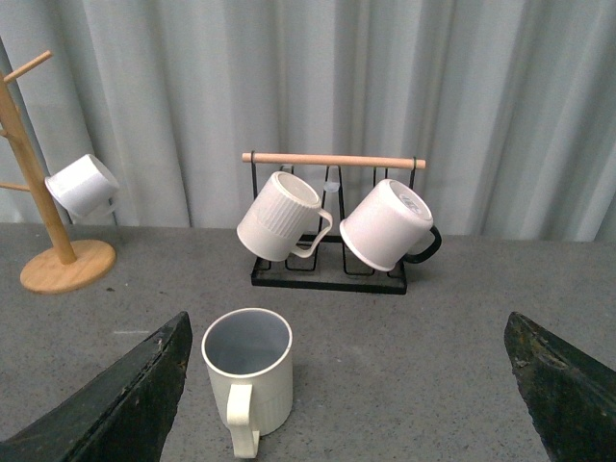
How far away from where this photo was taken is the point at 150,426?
0.258 feet

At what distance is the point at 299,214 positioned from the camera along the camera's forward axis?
0.48m

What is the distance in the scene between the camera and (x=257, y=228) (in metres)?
0.50

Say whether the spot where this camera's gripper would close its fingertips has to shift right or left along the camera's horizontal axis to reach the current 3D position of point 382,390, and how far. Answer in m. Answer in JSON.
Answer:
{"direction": "right", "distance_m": 0.071}

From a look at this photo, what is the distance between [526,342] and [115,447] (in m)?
0.09

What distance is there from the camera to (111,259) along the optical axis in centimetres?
60.4

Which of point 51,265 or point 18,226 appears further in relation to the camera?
point 18,226

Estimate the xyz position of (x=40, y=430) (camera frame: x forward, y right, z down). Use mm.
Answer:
(61, -43, 31)

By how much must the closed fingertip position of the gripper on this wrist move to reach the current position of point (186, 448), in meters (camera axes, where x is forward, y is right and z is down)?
(0.256, -0.123, 0.177)

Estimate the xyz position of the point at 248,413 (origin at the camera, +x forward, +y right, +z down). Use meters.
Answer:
(0.305, -0.048, 0.142)

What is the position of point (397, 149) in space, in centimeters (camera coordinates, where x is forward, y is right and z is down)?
(62.8, 14.4, -14.1)

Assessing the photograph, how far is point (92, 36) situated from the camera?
521 mm

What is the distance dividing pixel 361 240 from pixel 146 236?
1.341 ft

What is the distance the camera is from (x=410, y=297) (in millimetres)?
542

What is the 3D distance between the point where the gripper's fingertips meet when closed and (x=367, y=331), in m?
0.40

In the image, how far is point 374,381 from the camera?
1.374ft

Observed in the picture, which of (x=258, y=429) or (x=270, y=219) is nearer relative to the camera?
(x=258, y=429)

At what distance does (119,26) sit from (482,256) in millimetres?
646

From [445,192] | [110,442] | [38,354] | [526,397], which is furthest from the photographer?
[445,192]

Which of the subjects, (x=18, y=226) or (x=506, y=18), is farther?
(x=18, y=226)

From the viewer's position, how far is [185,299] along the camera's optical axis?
0.54 metres

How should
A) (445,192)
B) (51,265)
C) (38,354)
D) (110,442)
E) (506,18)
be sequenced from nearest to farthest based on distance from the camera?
(110,442) < (38,354) < (506,18) < (51,265) < (445,192)

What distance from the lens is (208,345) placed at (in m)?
0.34

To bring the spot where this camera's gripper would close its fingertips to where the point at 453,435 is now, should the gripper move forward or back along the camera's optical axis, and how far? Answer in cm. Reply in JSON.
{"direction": "forward", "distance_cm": 26.5}

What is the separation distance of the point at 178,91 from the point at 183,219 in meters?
0.23

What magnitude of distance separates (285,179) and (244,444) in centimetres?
30.9
